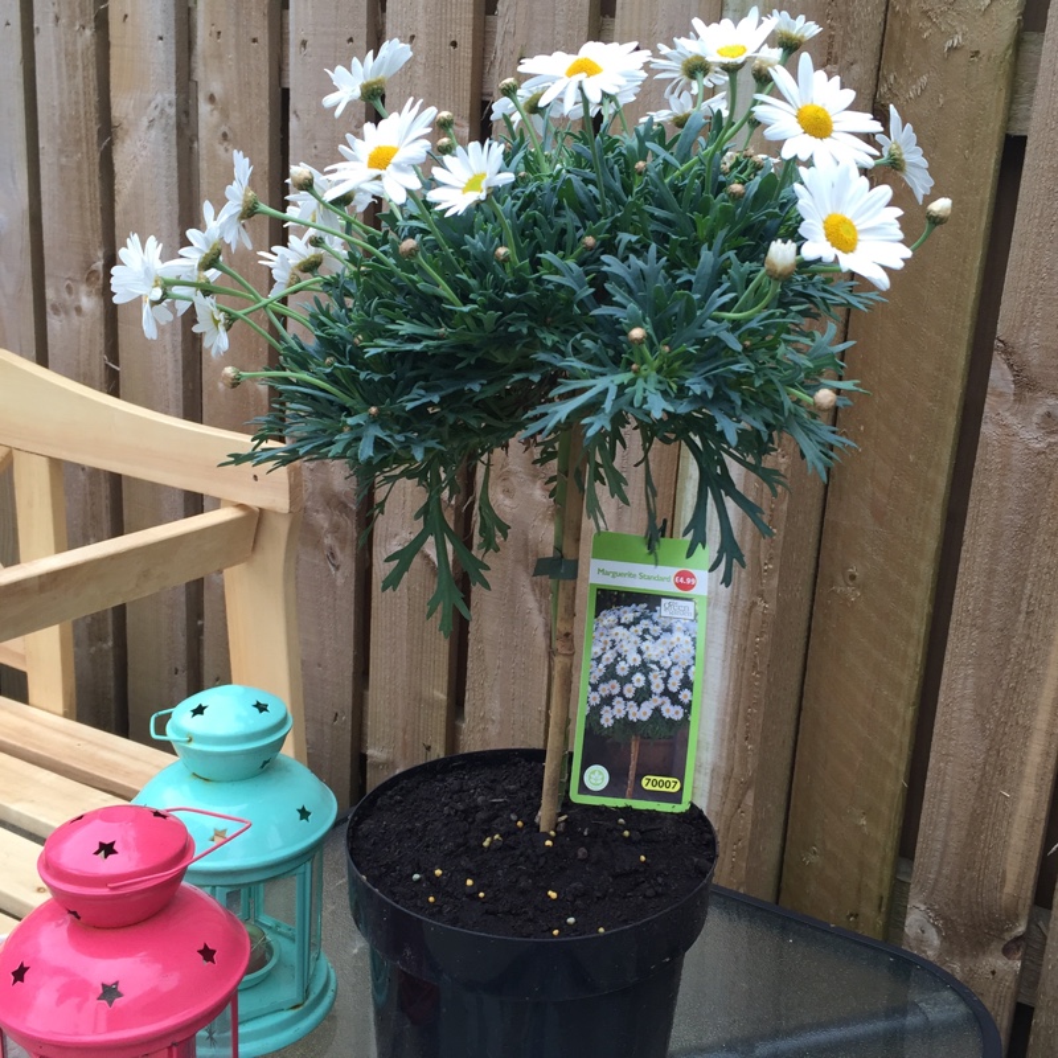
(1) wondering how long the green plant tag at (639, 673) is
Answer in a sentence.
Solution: A ruler laid along the green plant tag at (639, 673) would read about 0.146 m.
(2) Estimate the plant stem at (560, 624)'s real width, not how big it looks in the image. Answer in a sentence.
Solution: The plant stem at (560, 624) has a width of 0.011 m.
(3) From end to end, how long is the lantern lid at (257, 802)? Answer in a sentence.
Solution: The estimated length of the lantern lid at (257, 802) is 0.120 m.
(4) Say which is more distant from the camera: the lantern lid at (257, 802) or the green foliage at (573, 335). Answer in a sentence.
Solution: Of the two, the lantern lid at (257, 802) and the green foliage at (573, 335), the farther is the lantern lid.
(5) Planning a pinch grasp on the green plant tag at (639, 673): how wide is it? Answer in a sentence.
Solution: Width-wise, the green plant tag at (639, 673) comes in at 0.066 m.
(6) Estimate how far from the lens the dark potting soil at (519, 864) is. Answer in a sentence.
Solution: The dark potting soil at (519, 864) sits 0.966 m from the camera.
